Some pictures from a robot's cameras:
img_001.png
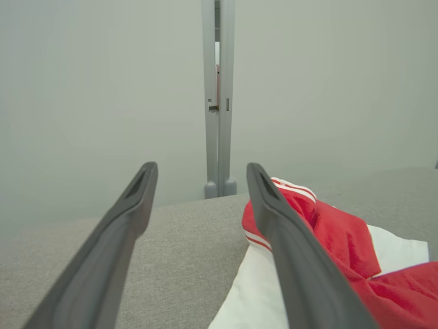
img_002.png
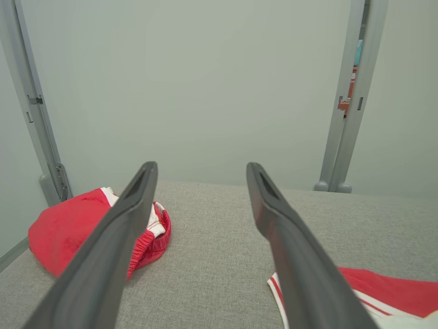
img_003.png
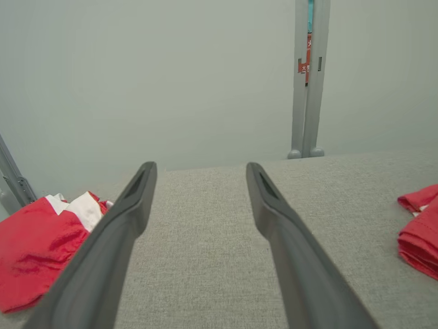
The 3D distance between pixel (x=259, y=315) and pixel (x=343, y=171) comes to 25.2 centimeters.
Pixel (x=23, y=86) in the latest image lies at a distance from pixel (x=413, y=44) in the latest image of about 106.8 centimeters.
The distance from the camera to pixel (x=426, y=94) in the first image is 83.1 centimeters.
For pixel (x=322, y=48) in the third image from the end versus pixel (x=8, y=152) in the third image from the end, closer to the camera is pixel (x=8, y=152) in the third image from the end.
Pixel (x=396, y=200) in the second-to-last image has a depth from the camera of 41.7 centimeters.
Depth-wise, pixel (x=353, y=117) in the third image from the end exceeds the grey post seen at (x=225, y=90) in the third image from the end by 16.3 centimeters.
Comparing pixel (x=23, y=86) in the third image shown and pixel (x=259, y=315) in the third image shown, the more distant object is pixel (x=23, y=86) in the third image shown.
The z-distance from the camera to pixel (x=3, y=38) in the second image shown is 52.6 centimeters.
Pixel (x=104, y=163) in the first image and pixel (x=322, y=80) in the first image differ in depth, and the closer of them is pixel (x=104, y=163) in the first image.
